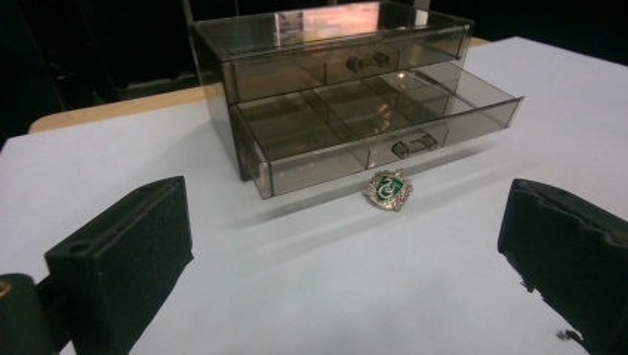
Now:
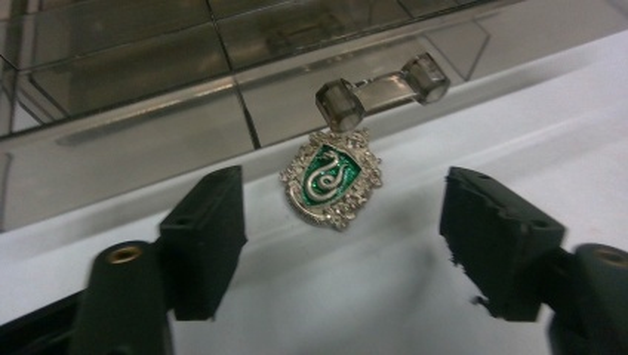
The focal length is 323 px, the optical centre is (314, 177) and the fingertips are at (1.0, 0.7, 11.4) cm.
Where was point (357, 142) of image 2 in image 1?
[398, 174]
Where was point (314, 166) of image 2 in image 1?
[381, 184]
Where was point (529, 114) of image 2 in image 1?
[471, 166]
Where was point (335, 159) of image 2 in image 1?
[390, 180]
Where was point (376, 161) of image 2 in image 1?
[409, 181]
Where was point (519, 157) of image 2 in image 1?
[469, 183]
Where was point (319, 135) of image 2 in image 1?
[380, 172]
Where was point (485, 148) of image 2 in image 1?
[453, 180]
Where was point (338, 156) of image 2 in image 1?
[391, 179]
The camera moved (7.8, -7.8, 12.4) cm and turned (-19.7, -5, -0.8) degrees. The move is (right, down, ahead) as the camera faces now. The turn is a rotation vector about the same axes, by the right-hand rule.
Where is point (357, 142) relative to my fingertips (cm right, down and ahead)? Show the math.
In image 1: (398, 174)
Lens distortion: small
With the camera's turn undone = (398, 174) rotated by (19.7, 5, 0.8) degrees = (437, 58)
Shift in y = 58 - 142 = -84 px
Pixels from centre = 58 - 177 = -119 px
Depth = (focal length * move down - pixels from centre * move ahead) / shift = (323 * (-7.8) - (-119) * 12.4) / (-84) = (-2519.4 - (-1475.6)) / (-84) = -1043.8 / (-84) = 12.4 cm
Right of the camera = (x - centre x) * depth / focal length = (357 - 314) * 12.4 / 323 = 1.7 cm
Down from the camera = (y - centre y) * depth / focal length = (142 - 177) * 12.4 / 323 = -1.3 cm
From the fingertips = (right, down, depth) - fingertips = (1.7, -1.3, 12.4) - (1.0, 0.7, 11.4) = (0.7, -2.0, 1.0) cm
Between the fingers? no
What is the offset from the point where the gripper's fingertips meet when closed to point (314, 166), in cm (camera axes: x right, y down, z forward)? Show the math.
In image 1: (381, 184)
Lens distortion: small
With the camera's turn undone = (381, 184) rotated by (19.7, 5, 0.8) degrees = (417, 69)
Shift in x = 417 - 314 = 103 px
Pixels from centre = 417 - 314 = 103 px
Depth = (focal length * move right - pixels from centre * move ahead) / shift = (323 * 7.8 - 103 * 12.4) / 103 = (2519.4 - 1277.2) / 103 = 1242.2 / 103 = 12.1 cm
Right of the camera = (x - centre x) * depth / focal length = (314 - 314) * 12.1 / 323 = 0.0 cm
Down from the camera = (y - centre y) * depth / focal length = (166 - 177) * 12.1 / 323 = -0.4 cm
From the fingertips = (right, down, depth) - fingertips = (0.0, -0.4, 12.1) - (1.0, 0.7, 11.4) = (-1.0, -1.1, 0.7) cm
Between the fingers? maybe
